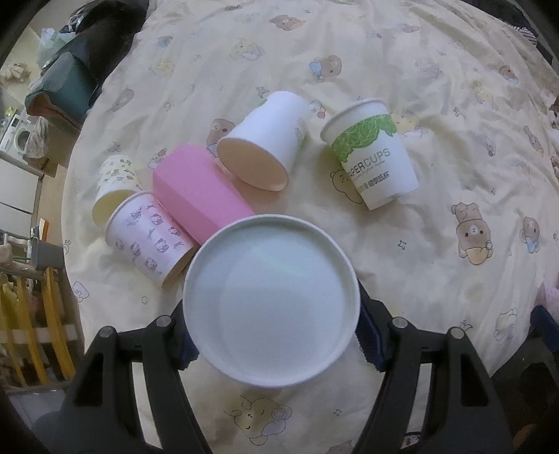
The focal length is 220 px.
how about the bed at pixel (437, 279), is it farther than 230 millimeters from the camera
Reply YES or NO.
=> NO
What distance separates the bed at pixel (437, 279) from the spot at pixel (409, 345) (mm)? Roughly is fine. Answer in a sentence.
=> A string stretched from the bed at pixel (437, 279) to the spot at pixel (409, 345) would measure 147 millimeters.
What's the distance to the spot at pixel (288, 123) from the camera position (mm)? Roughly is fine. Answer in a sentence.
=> The camera depth at the spot at pixel (288, 123) is 168 millimeters.
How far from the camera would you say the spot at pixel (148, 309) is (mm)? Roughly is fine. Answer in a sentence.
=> The distance between the lens and the spot at pixel (148, 309) is 190 millimeters.
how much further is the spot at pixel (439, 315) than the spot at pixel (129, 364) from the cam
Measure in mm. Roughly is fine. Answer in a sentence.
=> Seen from the camera, the spot at pixel (439, 315) lies further off than the spot at pixel (129, 364) by about 94 millimeters.
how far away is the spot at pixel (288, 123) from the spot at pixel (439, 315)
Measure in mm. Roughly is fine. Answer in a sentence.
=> The direct distance between the spot at pixel (439, 315) and the spot at pixel (288, 123) works out to 227 millimeters.
